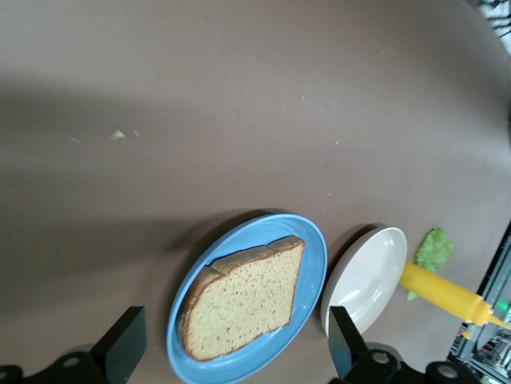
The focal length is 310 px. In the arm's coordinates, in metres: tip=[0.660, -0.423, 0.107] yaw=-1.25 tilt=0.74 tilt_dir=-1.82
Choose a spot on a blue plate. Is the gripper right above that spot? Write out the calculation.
Blue plate: pixel (311, 260)
Spot straight below the gripper: (157, 225)
Gap right in the image ≈ 0.169 m
Gap up in the image ≈ -0.109 m
Image right, in the arm's axes = (cos(yaw), sin(yaw)) = (cos(-1.25), sin(-1.25)) = (0.315, -0.949)
Image up, in the arm's axes = (-sin(yaw), cos(yaw)) = (0.949, 0.315)
Move = gap right * image right + gap up * image up = 0.169 * (0.315, -0.949) + (-0.109) * (0.949, 0.315) = (-0.050, -0.195) m
Target = tip + move = (0.660, -0.423) + (-0.050, -0.195) = (0.610, -0.618) m
Distance to move = sqrt((-0.050)^2 + (-0.195)^2) = 0.201 m
Lined up (within 0.02 m)? 0.201 >= 0.02, so no
